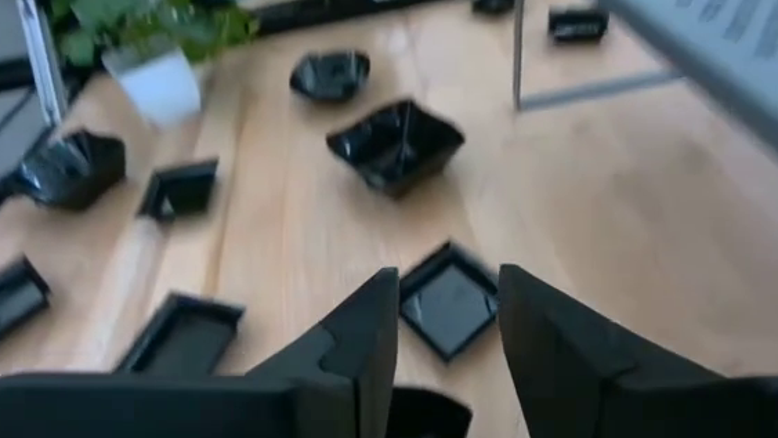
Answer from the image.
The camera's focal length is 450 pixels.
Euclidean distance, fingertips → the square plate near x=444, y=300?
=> 173 mm
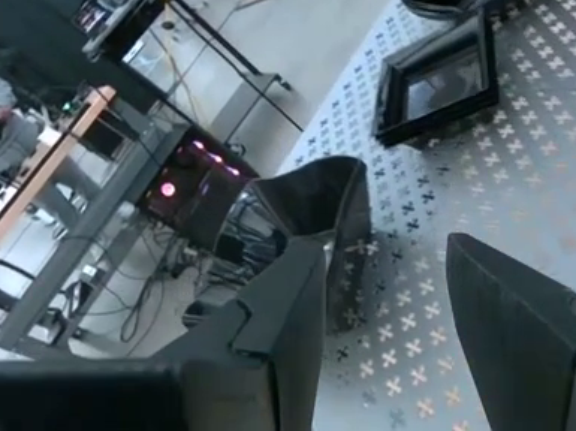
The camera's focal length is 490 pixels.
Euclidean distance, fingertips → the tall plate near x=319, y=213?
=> 126 mm
